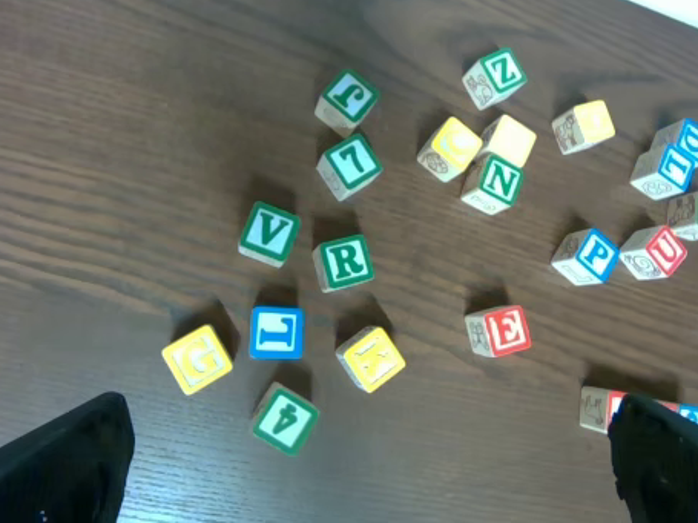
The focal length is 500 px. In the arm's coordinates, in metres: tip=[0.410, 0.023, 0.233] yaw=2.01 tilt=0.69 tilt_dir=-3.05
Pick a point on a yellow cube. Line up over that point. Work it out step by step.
Yellow cube: at (198, 361)
Where the gripper would land: (266, 364)
Error right in the picture ≈ -0.041 m
Error up in the picture ≈ 0.003 m
Picture right, in the arm's axes = (cos(yaw), sin(yaw)) = (cos(2.01), sin(2.01)) = (-0.425, 0.905)
Picture up, in the arm's axes = (-sin(yaw), cos(yaw)) = (-0.905, -0.425)
Move = error right × picture right + error up × picture up = -0.041 × (-0.425, 0.905) + 0.003 × (-0.905, -0.425) = (0.015, -0.038) m
Goal = tip + move = (0.410, 0.023) + (0.015, -0.038) = (0.425, -0.015) m
Distance to move = √(0.015² + (-0.038)²) = 0.041 m
Lined up before moving (within 0.02 m)? 0.041 ≥ 0.02, so no
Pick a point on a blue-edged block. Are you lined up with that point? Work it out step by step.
Blue-edged block: at (276, 321)
Where the gripper would land: (266, 364)
Error right in the picture ≈ 0.003 m
Error up in the picture ≈ 0.026 m
Picture right, in the arm's axes = (cos(yaw), sin(yaw)) = (cos(2.01), sin(2.01)) = (-0.425, 0.905)
Picture up, in the arm's axes = (-sin(yaw), cos(yaw)) = (-0.905, -0.425)
Move = error right × picture right + error up × picture up = 0.003 × (-0.425, 0.905) + 0.026 × (-0.905, -0.425) = (-0.025, -0.008) m
Goal = tip + move = (0.410, 0.023) + (-0.025, -0.008) = (0.385, 0.015) m
Distance to move = √((-0.025)² + (-0.008)²) = 0.026 m
Lined up (within 0.02 m)? 0.026 ≥ 0.02, so no
